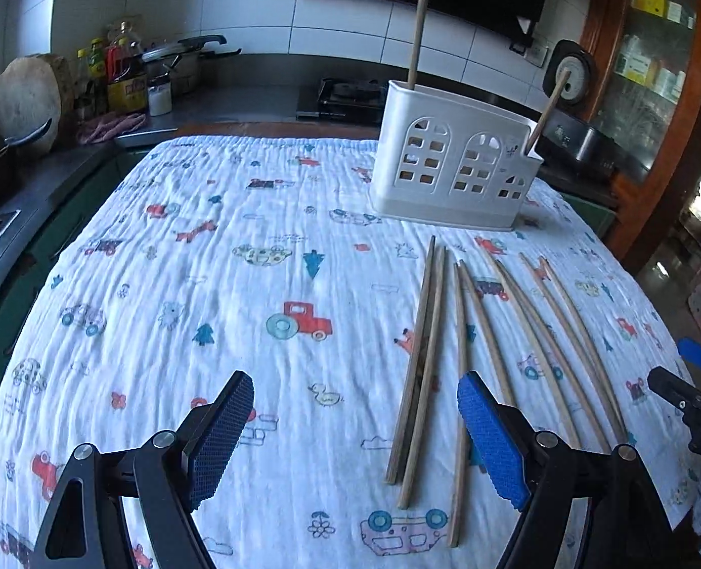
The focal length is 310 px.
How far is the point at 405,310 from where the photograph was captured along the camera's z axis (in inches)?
9.56

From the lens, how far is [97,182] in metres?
0.486

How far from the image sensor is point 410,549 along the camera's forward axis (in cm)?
11.9

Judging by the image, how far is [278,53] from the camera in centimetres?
85.0

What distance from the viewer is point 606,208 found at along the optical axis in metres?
0.795

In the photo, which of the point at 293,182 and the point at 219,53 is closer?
the point at 293,182

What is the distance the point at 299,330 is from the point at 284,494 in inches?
4.39

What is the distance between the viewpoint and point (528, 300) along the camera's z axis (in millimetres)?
267

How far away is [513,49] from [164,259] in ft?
4.519

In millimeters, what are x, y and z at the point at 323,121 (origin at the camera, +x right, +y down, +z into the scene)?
(-61, -365, 627)

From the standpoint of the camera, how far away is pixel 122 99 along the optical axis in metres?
0.542

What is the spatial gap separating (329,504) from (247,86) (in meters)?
1.135

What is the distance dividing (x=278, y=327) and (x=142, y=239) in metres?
0.178

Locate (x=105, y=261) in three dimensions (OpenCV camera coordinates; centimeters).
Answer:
(-23.1, -2.4, 22.8)

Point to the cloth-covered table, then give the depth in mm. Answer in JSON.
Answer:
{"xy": [231, 280], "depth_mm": 238}

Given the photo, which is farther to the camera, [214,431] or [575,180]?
[575,180]

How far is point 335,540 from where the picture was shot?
0.121 m

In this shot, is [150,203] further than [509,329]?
Yes
